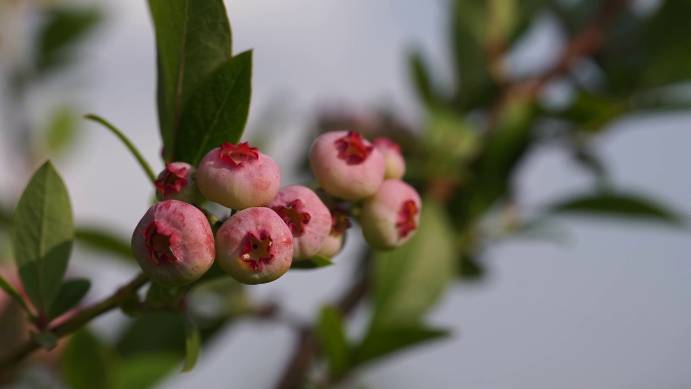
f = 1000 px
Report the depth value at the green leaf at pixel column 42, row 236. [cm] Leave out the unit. 15.6
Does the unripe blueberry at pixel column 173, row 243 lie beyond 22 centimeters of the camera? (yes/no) no
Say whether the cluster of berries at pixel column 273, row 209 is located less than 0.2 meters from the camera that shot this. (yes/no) yes
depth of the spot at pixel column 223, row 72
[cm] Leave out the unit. 15.0
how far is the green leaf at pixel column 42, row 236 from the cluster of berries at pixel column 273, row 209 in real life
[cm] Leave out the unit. 3.9
